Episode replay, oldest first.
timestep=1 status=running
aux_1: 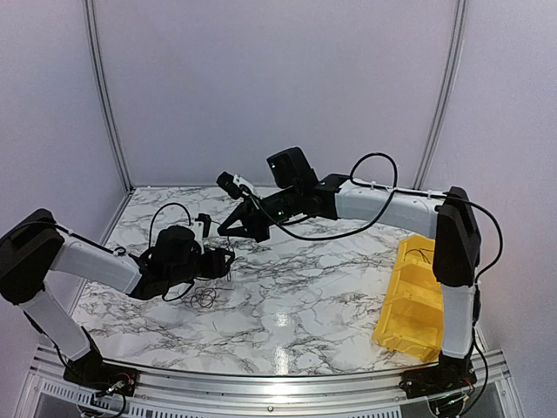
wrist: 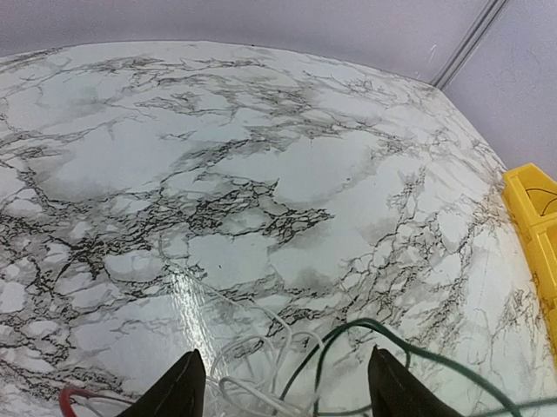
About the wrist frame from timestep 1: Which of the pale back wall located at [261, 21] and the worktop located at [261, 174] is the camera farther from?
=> The pale back wall.
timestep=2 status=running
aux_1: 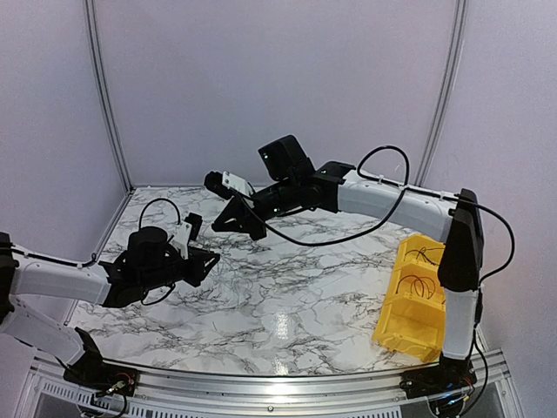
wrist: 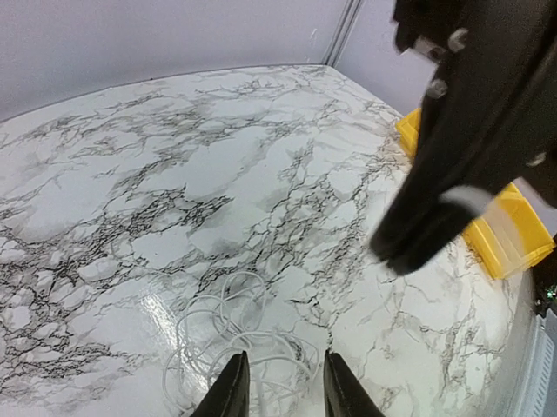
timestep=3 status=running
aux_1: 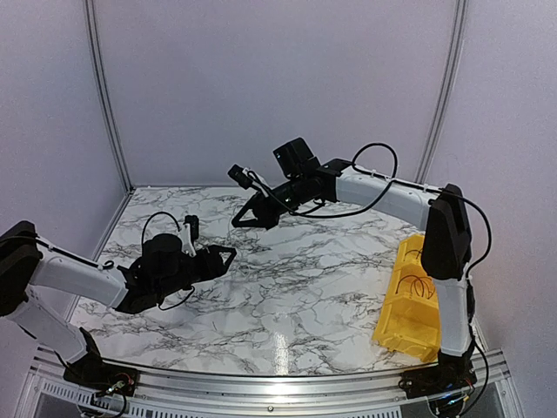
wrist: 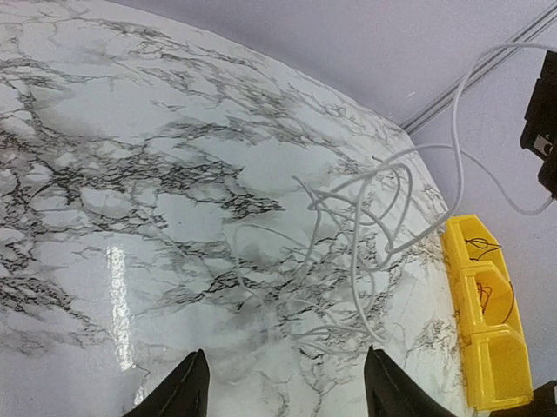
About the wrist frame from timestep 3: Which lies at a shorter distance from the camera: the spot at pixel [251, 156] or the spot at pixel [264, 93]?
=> The spot at pixel [251, 156].
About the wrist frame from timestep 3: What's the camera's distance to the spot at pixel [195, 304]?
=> 18.8 centimetres.
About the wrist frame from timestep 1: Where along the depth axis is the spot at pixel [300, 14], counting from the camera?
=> 41.4 centimetres.
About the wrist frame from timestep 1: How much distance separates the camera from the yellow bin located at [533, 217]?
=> 35.2 centimetres.
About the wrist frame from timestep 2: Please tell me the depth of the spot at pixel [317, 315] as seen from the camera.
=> 26.6 centimetres.
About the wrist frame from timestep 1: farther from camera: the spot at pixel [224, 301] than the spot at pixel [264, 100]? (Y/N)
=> N.
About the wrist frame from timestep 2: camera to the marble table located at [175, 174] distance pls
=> 33.1 centimetres.
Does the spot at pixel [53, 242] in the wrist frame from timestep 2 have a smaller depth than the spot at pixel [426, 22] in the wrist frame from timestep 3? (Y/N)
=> Y.
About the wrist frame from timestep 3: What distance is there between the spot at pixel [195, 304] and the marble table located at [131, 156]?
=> 12.7 centimetres.
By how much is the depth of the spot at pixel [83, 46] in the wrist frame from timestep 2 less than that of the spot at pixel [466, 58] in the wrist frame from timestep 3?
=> 24.2 centimetres.
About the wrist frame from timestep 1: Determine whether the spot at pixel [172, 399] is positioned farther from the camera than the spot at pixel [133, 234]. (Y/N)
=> N.
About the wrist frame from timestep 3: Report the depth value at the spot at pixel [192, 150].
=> 25.5 centimetres.
